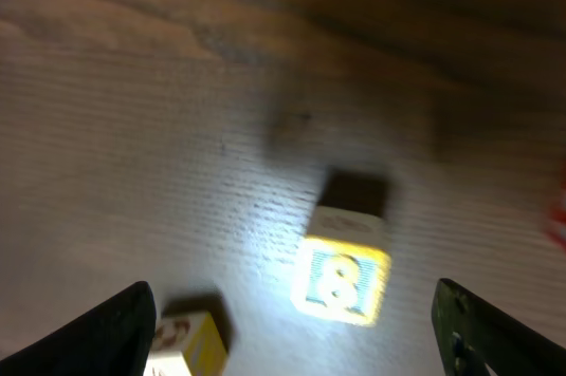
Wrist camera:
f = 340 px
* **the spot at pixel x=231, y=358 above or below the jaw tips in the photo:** below
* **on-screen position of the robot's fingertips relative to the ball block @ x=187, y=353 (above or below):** above
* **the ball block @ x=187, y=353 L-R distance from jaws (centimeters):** left: 4.3
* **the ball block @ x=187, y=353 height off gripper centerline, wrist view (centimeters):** down: 5.8
